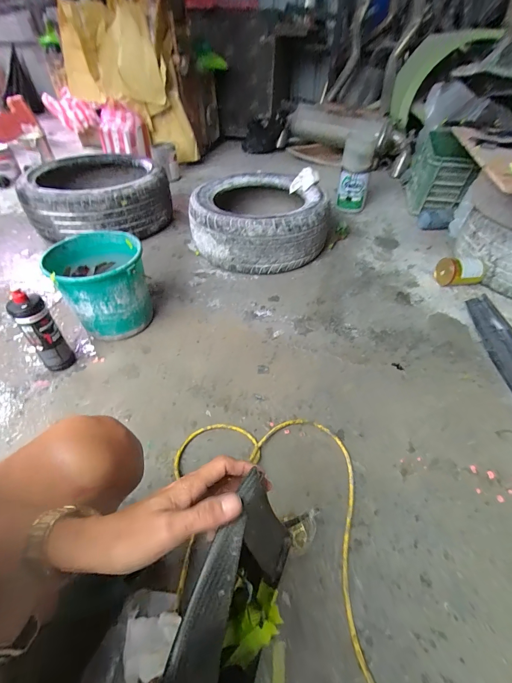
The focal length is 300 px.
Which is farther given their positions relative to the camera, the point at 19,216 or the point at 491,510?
the point at 19,216

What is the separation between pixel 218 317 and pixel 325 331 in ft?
1.286

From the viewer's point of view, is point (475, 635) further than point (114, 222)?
No

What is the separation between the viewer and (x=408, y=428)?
2.583ft

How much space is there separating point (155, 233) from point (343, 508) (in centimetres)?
160.9

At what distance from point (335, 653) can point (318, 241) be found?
1.262 m

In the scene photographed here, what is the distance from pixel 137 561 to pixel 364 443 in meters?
0.648

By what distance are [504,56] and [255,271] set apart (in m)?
1.827

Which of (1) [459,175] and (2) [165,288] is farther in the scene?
(1) [459,175]

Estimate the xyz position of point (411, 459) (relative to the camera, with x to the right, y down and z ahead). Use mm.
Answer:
(372, 283, 728)

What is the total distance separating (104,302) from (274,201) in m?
1.102

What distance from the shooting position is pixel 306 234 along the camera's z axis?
1.252 meters

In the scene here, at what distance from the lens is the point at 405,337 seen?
3.403 feet

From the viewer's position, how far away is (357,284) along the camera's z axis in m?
1.279

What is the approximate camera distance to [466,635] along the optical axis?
515mm

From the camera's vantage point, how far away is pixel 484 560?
0.597 meters

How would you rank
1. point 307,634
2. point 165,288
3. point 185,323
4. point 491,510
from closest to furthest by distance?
point 307,634, point 491,510, point 185,323, point 165,288

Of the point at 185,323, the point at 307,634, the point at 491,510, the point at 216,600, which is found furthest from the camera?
the point at 185,323

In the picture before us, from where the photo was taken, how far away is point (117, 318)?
3.155 ft

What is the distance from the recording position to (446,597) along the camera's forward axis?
54.4 cm

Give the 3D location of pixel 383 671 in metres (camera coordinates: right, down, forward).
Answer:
(0.203, 0.525, 0.484)

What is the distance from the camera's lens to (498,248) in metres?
1.164

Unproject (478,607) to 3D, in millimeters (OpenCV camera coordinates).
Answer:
(390, 467, 535)
